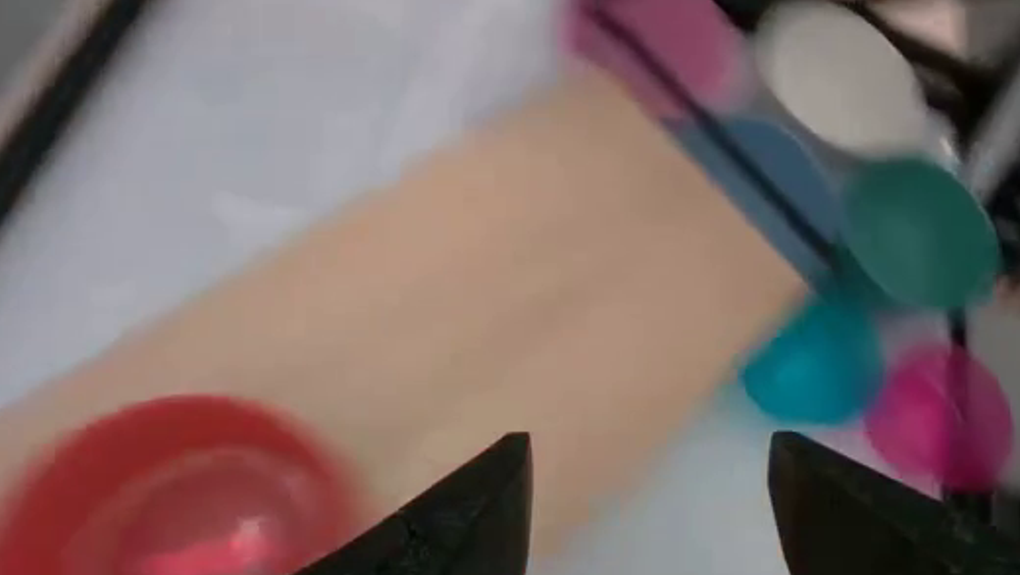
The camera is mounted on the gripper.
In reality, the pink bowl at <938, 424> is 12.8 cm wide.
